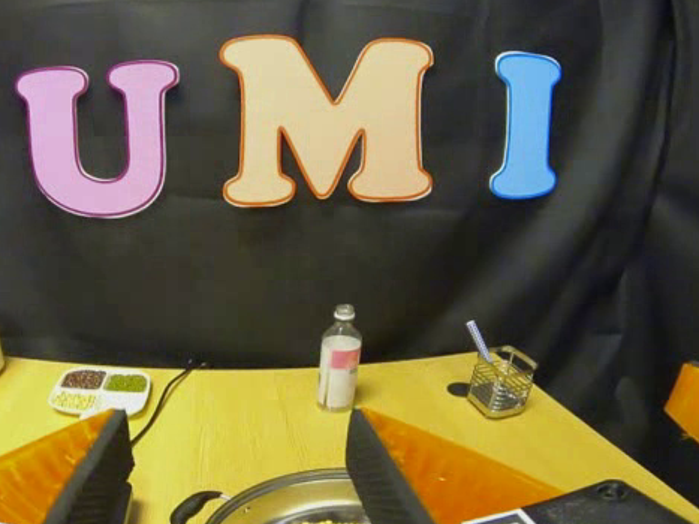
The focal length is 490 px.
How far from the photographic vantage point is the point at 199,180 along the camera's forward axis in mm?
729

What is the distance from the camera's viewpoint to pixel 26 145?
662 millimetres

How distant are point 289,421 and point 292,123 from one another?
507mm

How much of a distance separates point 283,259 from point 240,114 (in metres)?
0.280

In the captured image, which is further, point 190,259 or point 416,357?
point 416,357

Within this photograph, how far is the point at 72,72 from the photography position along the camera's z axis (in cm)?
64.1

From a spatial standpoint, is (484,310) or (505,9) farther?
(484,310)

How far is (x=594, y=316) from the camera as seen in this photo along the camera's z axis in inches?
36.51

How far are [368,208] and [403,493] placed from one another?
69.8 cm

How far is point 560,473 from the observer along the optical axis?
1.736 feet

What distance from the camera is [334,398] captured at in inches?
27.02

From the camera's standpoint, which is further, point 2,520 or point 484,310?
point 484,310

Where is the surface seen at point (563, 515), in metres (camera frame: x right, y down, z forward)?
(0.049, 0.062, 0.082)

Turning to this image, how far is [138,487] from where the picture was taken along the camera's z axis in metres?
0.472

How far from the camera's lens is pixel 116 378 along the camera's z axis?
2.192ft

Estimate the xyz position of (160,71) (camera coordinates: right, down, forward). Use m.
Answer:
(-0.292, -0.346, 0.663)

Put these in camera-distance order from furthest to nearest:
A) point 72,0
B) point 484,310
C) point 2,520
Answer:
point 484,310
point 72,0
point 2,520

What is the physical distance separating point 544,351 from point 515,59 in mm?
627

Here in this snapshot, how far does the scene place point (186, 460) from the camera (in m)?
0.542

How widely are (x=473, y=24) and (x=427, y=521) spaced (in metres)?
0.844

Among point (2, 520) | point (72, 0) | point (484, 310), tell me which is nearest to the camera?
point (2, 520)

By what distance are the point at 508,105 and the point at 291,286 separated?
0.519 meters

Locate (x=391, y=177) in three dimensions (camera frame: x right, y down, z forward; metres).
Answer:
(0.070, -0.152, 0.763)
